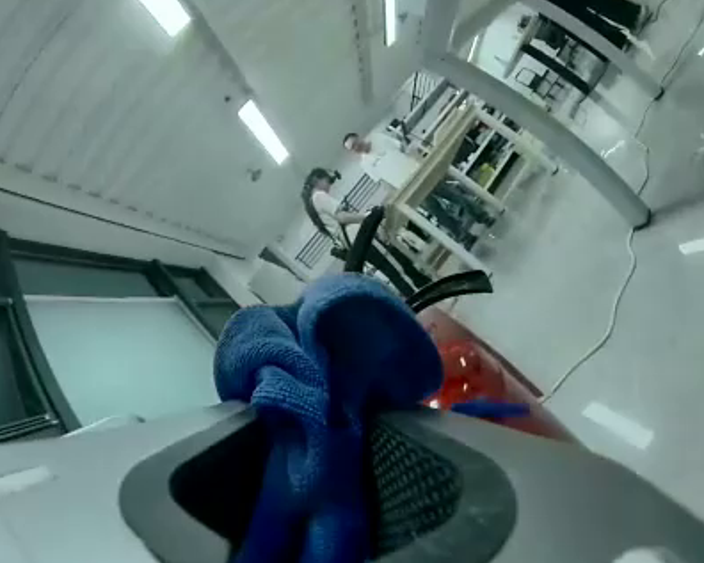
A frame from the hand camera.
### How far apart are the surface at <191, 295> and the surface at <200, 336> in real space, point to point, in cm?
78 cm

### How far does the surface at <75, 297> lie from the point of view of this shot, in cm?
138 cm

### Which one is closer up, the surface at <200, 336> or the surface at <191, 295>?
the surface at <200, 336>

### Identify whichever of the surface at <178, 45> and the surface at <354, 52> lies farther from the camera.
the surface at <354, 52>

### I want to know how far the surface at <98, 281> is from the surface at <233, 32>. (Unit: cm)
256 cm

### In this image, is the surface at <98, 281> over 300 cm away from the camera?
no

